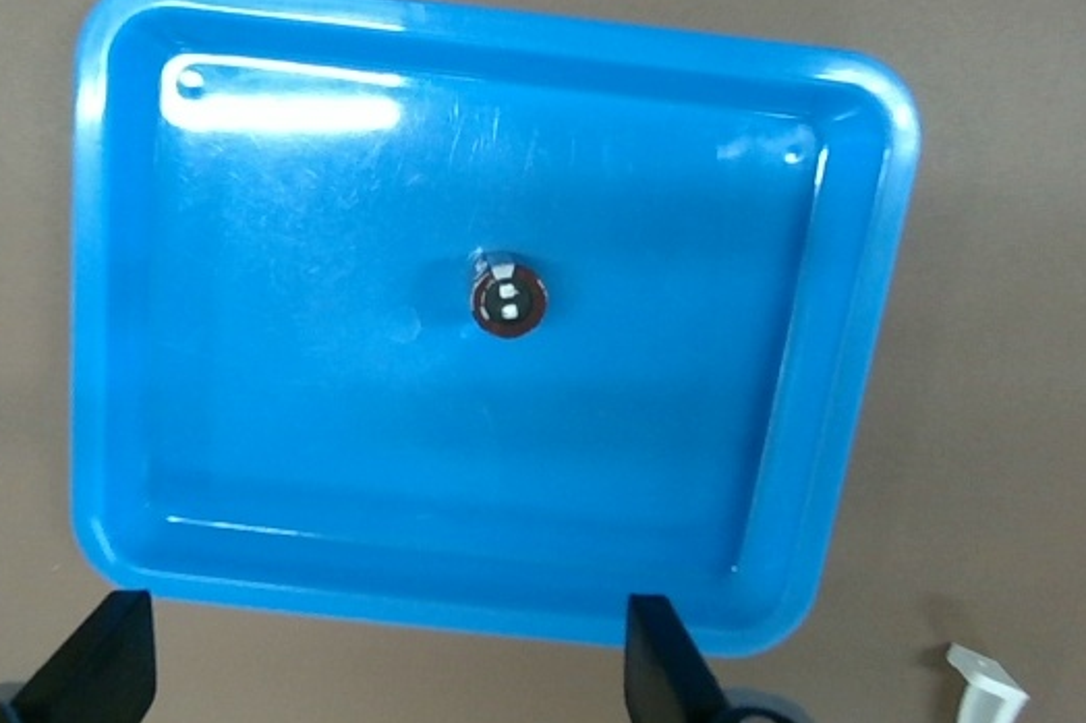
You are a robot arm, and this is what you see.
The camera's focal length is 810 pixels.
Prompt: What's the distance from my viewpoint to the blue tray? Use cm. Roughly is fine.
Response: 35 centimetres

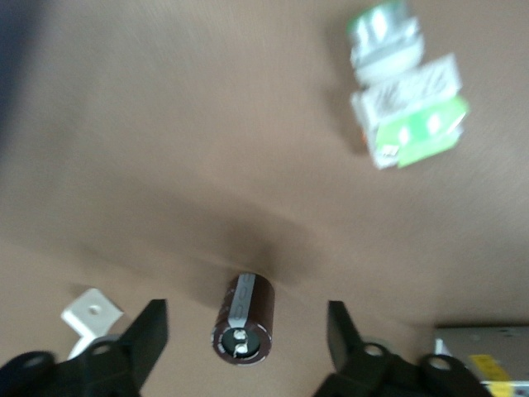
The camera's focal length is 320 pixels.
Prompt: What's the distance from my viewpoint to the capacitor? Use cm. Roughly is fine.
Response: 15 centimetres

